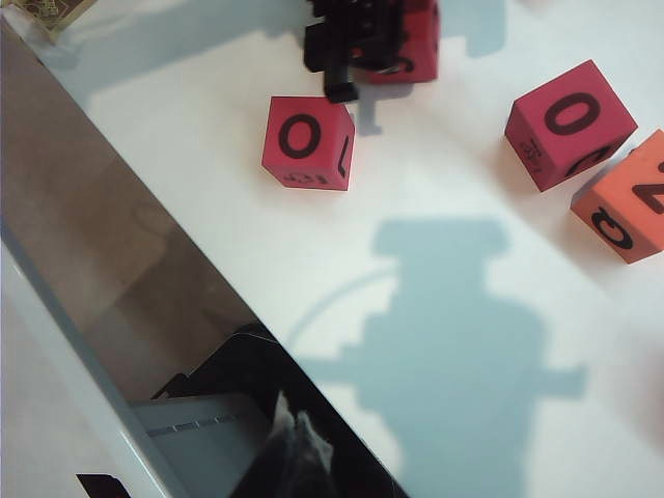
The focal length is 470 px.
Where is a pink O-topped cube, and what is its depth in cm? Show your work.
Location: (307, 150)
Endpoints: (303, 187), (313, 97)
Size in pixels = √((313 - 303)² + (187 - 97)²) = 91 px
Physical size ≈ 6.5 cm
Depth = focal length · physical size / size in pixels = 470 · 6.5 / 91 = 33.6 cm
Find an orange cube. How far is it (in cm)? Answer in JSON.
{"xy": [620, 206], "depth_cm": 26.6}
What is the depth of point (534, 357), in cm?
30.9
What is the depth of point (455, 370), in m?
0.32
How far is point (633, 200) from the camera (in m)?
0.27
